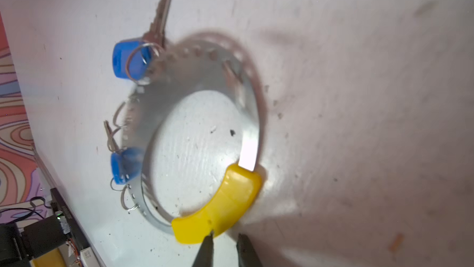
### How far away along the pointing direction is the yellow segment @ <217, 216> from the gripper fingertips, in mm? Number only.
9

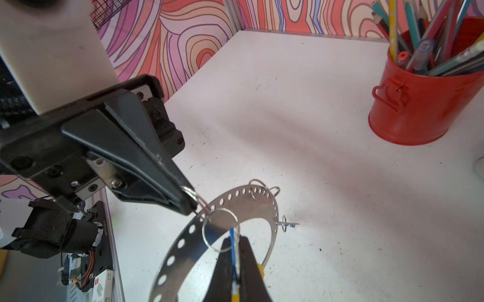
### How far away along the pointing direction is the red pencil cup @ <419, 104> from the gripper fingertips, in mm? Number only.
135

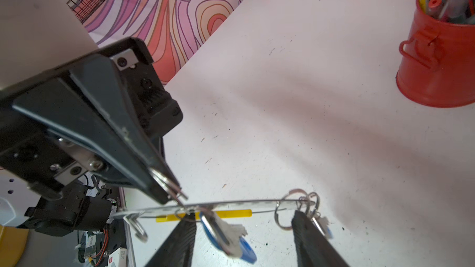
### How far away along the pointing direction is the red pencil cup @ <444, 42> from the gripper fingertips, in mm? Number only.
120

